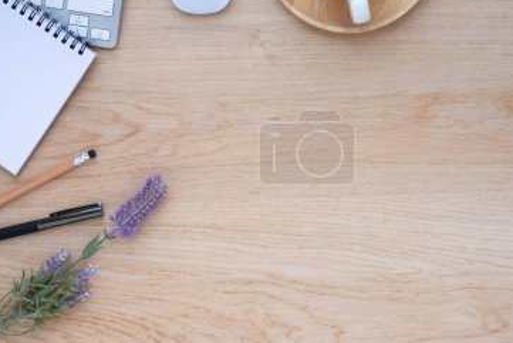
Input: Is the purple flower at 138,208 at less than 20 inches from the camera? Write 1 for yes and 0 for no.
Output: 0
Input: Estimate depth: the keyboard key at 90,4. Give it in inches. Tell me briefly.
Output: Estimated at 36.2 inches.
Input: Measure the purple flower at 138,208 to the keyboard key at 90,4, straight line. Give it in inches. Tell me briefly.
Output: Looks like 6.9 inches.
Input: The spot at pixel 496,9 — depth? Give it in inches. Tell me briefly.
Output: It's 36.8 inches away.
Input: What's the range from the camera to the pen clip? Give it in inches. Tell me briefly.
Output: 36.3 inches.
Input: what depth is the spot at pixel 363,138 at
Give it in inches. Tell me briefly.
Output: Somewhere near 36.8 inches.
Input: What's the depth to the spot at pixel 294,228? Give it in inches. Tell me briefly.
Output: The spot at pixel 294,228 sits about 36.8 inches away.
